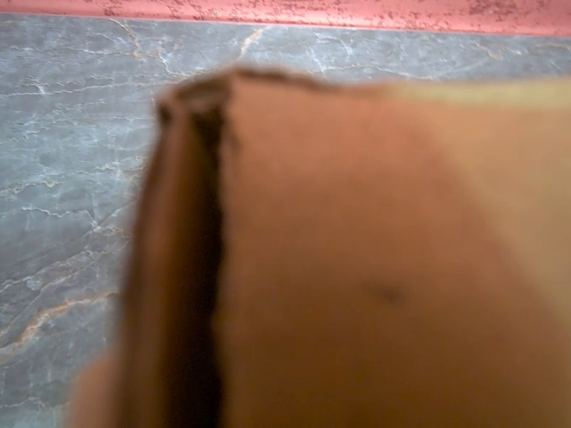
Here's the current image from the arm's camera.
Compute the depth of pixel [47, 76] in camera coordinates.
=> 222 millimeters.
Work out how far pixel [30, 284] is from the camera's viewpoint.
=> 163 millimeters.
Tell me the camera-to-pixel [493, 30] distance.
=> 278 millimeters.
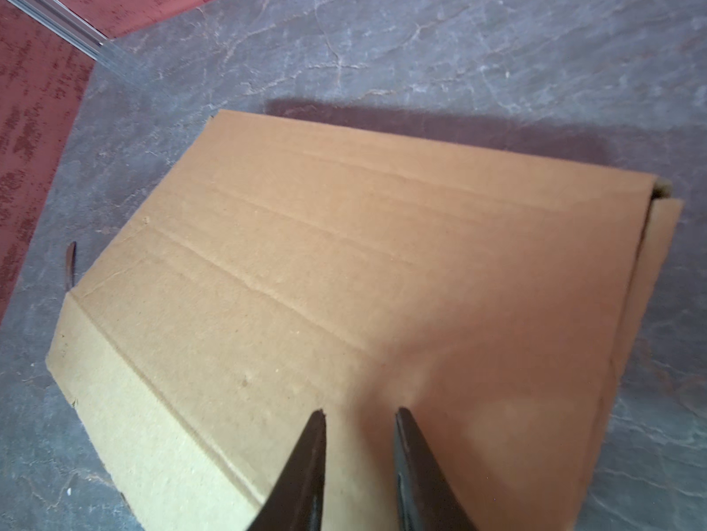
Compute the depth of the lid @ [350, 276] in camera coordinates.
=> 129 millimeters.
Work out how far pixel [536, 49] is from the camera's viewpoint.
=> 184 millimeters.
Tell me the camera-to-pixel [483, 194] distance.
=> 123 millimeters.
